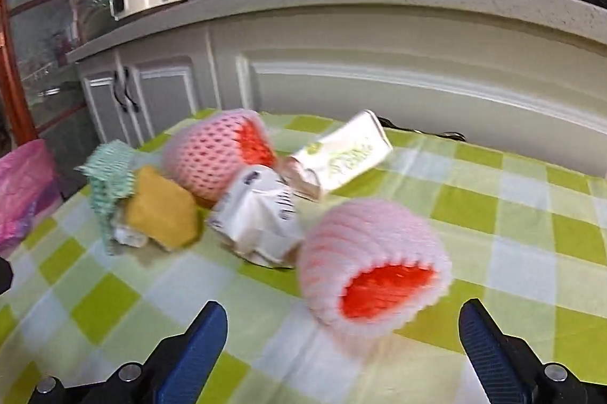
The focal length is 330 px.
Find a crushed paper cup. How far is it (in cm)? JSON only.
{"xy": [336, 157], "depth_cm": 28.8}
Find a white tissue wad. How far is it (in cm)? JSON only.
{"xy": [256, 220], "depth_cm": 22.1}
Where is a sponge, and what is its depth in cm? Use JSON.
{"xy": [162, 210], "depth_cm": 22.0}
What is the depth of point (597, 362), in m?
0.15
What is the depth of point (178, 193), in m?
0.24
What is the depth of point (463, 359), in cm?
17.1
